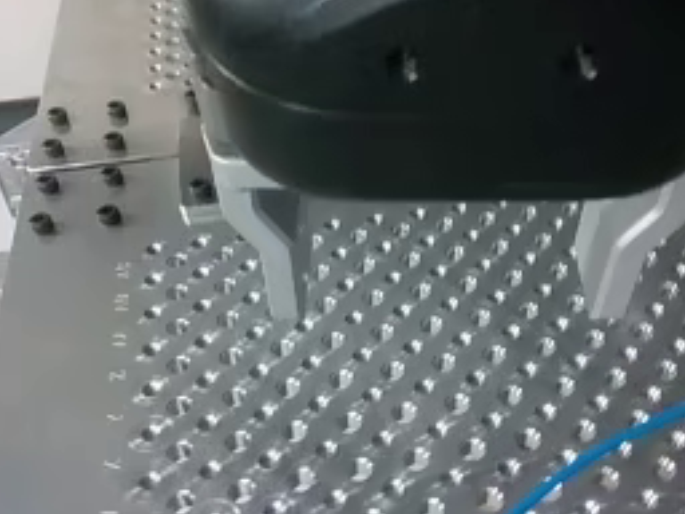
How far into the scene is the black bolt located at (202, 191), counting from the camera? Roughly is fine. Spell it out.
Three hundred seventy-seven millimetres
